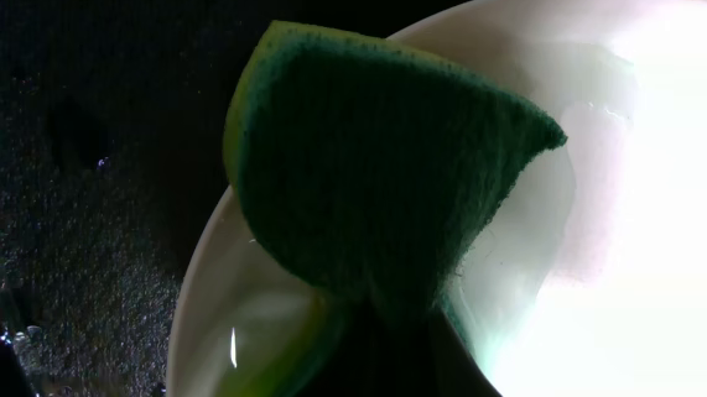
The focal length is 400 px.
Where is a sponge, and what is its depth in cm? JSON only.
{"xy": [380, 145], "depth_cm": 8.6}
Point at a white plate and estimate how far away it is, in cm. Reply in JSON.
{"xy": [620, 286], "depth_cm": 11.4}
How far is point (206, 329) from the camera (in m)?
0.098
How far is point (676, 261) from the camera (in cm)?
11.4
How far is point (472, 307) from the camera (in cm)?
10.9
